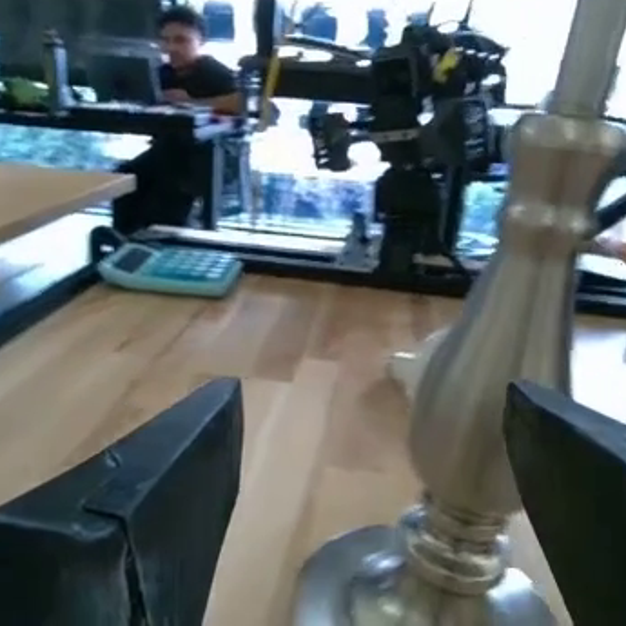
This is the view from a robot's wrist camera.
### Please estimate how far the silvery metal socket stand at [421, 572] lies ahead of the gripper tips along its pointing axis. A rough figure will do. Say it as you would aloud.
nine centimetres

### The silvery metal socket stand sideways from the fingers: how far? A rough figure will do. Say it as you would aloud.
four centimetres right

